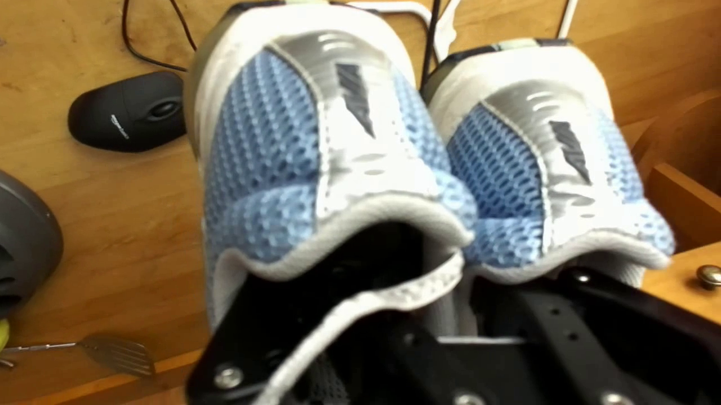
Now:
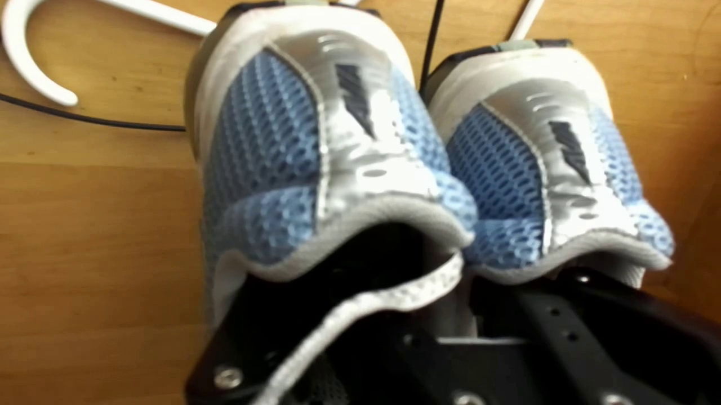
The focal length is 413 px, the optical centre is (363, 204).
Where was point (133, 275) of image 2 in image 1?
hidden
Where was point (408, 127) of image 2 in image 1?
moved
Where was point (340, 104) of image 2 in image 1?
moved
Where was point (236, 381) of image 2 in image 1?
on the gripper
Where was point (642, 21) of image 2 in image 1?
out of view
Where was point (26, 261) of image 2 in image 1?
hidden
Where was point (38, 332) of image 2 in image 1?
hidden
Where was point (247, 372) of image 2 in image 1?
on the gripper
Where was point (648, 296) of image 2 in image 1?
on the gripper
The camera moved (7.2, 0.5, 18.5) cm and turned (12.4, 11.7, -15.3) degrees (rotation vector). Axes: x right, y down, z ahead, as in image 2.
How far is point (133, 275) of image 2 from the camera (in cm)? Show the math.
Match in image 1: hidden, so can't triangulate
Depth ≈ 25.4 cm
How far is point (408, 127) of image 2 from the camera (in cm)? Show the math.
Match in image 1: it moved, so can't triangulate
Depth ≈ 10.5 cm
